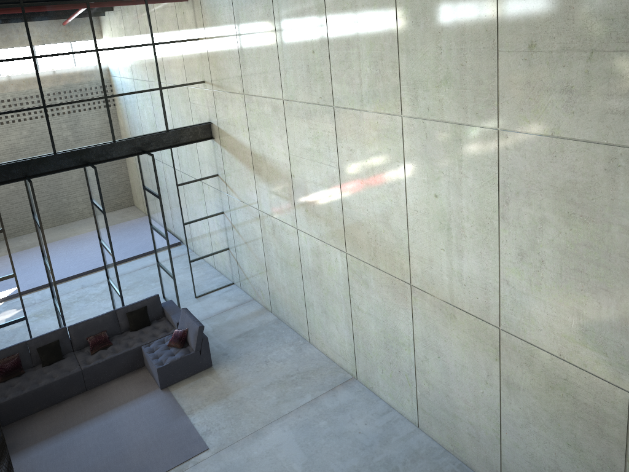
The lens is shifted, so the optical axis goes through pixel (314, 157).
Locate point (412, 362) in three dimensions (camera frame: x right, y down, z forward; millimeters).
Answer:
(1366, 2866, 7513)

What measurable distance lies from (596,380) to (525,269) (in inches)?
46.3

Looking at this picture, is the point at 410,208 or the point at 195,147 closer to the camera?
the point at 410,208

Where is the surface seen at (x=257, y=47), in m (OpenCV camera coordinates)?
(-0.98, -1.88, 9.19)

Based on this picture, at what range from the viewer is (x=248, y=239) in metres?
11.3

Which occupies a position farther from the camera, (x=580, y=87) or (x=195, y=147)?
(x=195, y=147)

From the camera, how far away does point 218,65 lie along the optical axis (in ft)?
34.9

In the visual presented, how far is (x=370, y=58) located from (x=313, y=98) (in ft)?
4.92

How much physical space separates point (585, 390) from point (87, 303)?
417 inches

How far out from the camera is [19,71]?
9440 mm

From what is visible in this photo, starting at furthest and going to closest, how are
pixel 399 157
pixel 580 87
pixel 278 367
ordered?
pixel 278 367 > pixel 399 157 > pixel 580 87

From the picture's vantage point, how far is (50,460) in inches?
307

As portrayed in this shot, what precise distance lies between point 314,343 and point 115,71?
20.8 ft

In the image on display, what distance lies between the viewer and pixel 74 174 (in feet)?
58.0

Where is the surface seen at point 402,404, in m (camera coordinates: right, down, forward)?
(1.30, 3.63, 7.93)

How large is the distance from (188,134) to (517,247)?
7.63 m

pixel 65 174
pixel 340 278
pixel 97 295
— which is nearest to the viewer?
pixel 340 278

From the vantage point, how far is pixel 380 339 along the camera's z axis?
804 centimetres

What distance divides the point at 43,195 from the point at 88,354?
9264mm

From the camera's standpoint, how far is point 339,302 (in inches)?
346

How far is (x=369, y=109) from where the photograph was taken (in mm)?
7068

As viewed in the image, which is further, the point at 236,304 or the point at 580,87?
the point at 236,304

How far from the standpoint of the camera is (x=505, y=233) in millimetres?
5668
